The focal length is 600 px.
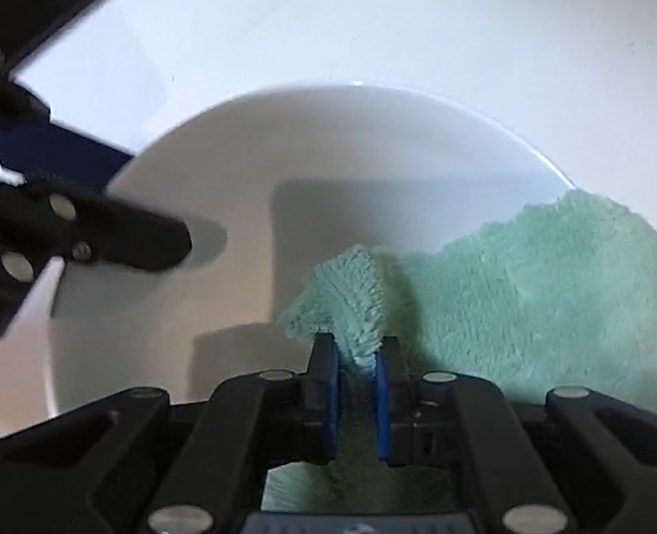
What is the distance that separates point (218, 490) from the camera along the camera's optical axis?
66 millimetres

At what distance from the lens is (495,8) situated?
285 mm

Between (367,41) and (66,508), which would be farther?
(367,41)

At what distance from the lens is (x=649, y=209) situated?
0.235m

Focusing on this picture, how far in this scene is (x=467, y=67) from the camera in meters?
0.269

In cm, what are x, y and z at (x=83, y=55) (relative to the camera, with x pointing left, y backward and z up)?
(13.0, -28.4, 10.8)

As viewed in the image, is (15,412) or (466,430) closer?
(466,430)

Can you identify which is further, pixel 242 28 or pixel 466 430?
pixel 242 28

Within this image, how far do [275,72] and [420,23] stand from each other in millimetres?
78

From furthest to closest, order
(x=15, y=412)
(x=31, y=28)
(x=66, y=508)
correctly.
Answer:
1. (x=31, y=28)
2. (x=15, y=412)
3. (x=66, y=508)

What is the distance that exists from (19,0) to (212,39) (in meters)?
0.139

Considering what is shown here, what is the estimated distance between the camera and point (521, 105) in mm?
259

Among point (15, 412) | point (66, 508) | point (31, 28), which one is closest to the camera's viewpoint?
point (66, 508)

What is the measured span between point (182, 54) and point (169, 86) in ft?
0.068

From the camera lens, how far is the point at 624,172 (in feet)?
0.797

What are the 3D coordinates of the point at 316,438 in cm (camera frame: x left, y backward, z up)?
(0.2, -9.5, -2.8)

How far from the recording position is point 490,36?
277mm

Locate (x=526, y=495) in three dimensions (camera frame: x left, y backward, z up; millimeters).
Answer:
(-22, -62, -26)

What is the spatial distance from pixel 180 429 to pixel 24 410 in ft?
0.518

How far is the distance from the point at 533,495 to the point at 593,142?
226 mm

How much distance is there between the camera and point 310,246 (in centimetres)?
21.5

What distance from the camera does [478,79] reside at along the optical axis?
0.266 m
